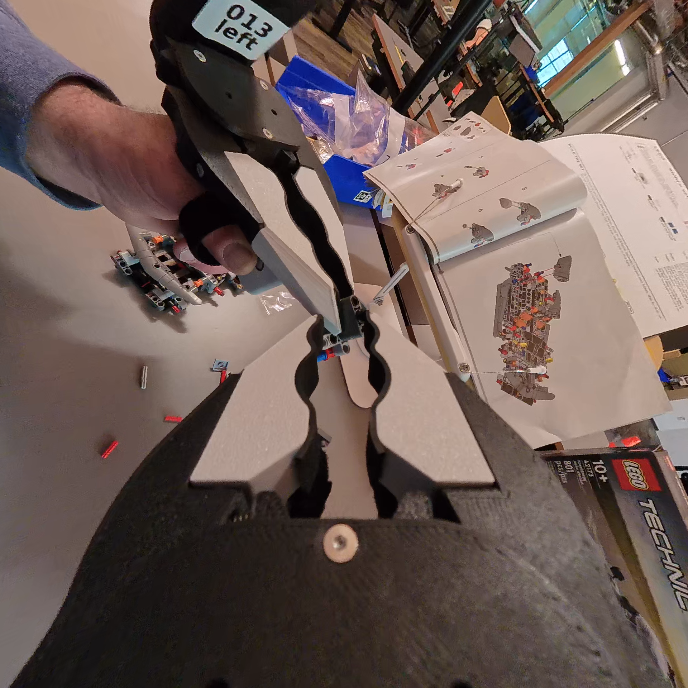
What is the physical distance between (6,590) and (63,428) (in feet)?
0.370

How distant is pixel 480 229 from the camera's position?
346 mm

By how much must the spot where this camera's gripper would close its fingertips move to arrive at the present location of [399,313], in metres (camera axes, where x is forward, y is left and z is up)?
(0.445, -0.115, 0.049)

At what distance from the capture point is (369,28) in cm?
381.9

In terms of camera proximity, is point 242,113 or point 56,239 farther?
point 56,239

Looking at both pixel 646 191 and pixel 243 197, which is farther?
pixel 646 191

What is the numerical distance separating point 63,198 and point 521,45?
258.2cm

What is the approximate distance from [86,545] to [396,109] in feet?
4.136

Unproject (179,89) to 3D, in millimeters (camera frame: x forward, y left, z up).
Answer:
(133, 76, 117)

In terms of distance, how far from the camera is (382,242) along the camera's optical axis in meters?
0.661

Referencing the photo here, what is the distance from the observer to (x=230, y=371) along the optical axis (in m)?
0.355

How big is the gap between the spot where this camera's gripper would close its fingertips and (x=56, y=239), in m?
0.341

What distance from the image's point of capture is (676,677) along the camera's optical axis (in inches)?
13.27

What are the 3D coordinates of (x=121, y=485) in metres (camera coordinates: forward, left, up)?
(0.261, 0.202, -0.128)

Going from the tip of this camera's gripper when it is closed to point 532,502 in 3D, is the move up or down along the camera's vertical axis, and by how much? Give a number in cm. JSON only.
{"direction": "down", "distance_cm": 4.7}

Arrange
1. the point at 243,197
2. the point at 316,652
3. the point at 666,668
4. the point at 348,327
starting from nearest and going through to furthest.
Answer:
the point at 316,652 < the point at 243,197 < the point at 348,327 < the point at 666,668

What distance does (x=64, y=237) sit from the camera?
0.987ft

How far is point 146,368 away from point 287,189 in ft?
0.799

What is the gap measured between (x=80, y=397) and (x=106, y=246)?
0.169m

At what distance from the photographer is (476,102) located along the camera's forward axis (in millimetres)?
2695

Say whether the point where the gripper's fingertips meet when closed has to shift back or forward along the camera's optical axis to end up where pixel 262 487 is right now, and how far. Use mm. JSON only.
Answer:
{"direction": "back", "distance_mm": 89}

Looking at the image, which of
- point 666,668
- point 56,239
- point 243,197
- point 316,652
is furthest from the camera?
point 666,668

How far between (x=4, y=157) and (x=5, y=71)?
0.146 feet

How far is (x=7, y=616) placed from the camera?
203mm

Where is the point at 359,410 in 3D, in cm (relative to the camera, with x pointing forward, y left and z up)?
(45.1, -2.5, -10.3)

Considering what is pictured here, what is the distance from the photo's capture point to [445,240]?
1.142 ft

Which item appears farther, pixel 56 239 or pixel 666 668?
pixel 666 668
